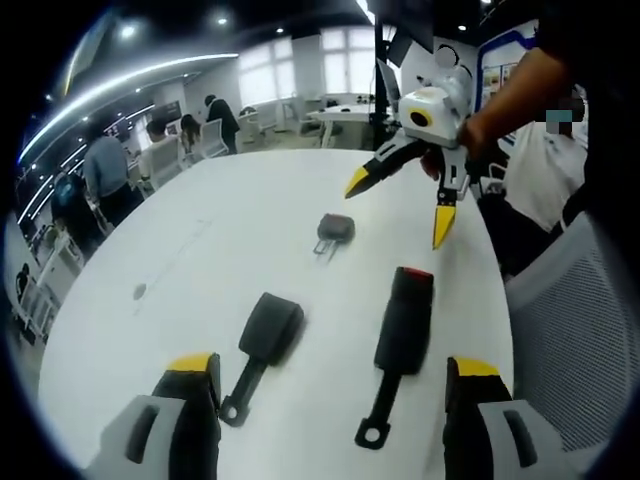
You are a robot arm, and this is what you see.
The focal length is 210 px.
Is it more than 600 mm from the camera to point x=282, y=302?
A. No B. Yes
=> A
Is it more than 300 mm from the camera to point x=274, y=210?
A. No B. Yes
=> B
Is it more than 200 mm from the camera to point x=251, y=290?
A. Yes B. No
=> A
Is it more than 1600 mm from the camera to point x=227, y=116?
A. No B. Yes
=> B
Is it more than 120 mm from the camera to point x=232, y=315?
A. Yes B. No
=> A
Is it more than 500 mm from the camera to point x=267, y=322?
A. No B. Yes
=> A
